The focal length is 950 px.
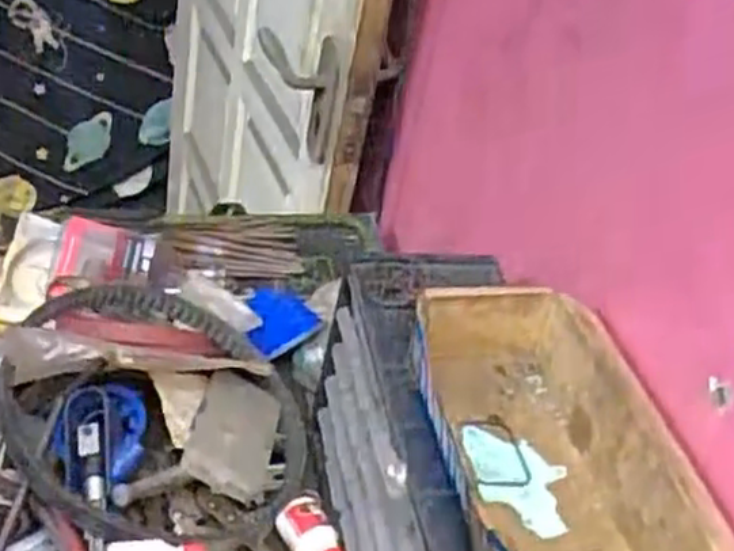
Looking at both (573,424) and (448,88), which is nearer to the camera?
(573,424)

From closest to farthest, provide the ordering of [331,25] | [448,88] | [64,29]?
[448,88] < [331,25] < [64,29]

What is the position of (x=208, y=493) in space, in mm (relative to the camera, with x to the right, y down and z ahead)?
(-124, 173, 738)

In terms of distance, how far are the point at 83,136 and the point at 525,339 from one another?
171.2cm

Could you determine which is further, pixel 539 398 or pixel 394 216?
pixel 394 216

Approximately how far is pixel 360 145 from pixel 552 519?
24.76 inches

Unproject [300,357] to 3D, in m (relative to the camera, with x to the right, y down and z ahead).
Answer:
(-0.065, 0.080, 0.926)

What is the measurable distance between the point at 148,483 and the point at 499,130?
493mm

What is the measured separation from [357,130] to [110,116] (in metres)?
1.190

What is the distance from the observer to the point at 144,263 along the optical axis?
987 millimetres

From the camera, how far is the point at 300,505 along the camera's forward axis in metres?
0.770

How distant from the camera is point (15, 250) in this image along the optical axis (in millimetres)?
930

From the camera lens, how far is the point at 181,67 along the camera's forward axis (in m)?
2.004

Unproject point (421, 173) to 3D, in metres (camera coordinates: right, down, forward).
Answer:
(0.055, -0.109, 1.061)

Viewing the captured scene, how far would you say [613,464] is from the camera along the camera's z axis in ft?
1.944

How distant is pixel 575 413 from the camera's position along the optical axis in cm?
65.0

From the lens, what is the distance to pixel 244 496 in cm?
71.9

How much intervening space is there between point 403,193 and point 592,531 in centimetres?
57.5

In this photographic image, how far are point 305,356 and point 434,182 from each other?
0.254m

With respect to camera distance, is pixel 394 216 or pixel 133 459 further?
pixel 394 216

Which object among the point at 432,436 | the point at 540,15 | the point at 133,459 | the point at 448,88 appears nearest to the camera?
the point at 432,436

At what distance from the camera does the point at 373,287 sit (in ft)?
2.438

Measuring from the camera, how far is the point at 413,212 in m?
1.081
